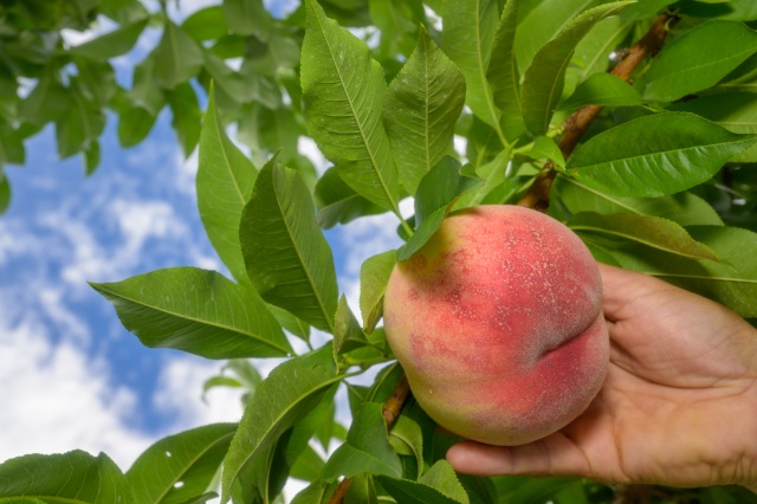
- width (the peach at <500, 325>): 0.08m.
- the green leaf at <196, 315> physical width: 0.03m.
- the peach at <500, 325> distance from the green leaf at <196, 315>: 0.11m.
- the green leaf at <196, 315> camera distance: 0.40m.
